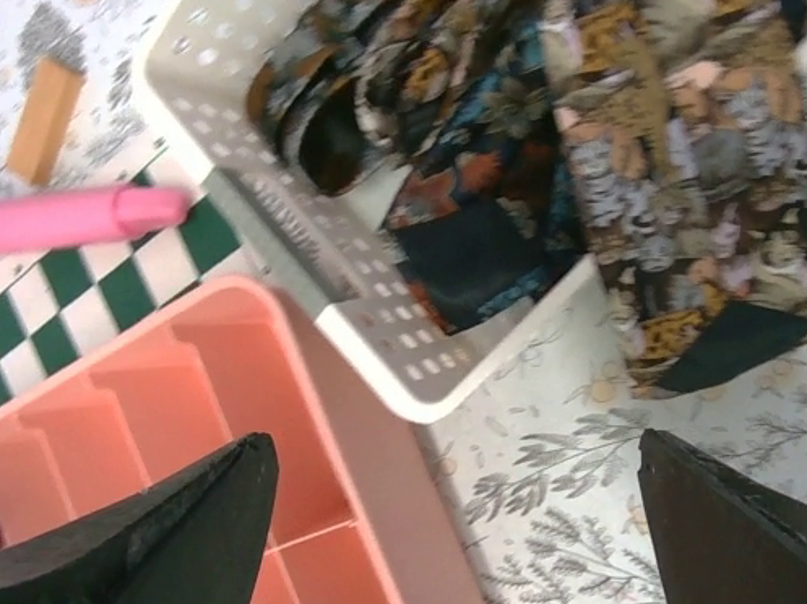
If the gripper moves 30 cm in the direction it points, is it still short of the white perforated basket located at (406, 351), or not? no
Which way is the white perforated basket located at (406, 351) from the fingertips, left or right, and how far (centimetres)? left by 2.1 cm
